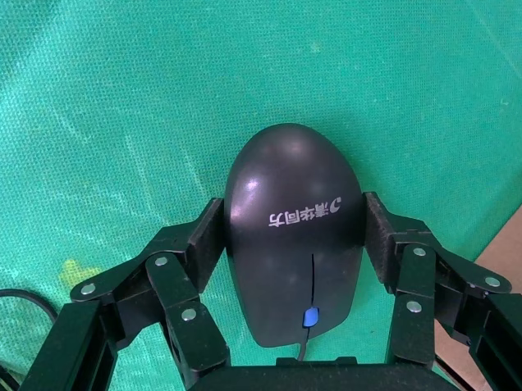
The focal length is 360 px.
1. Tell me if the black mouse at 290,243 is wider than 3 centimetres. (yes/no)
yes
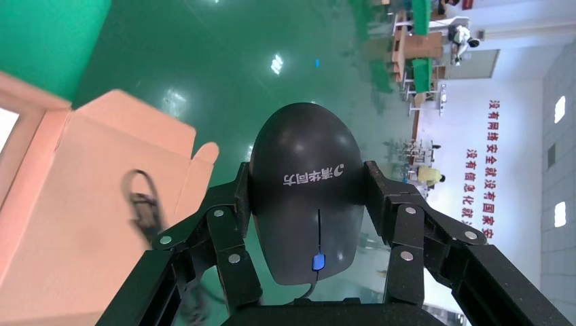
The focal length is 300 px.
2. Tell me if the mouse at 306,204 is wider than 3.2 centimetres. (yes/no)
yes
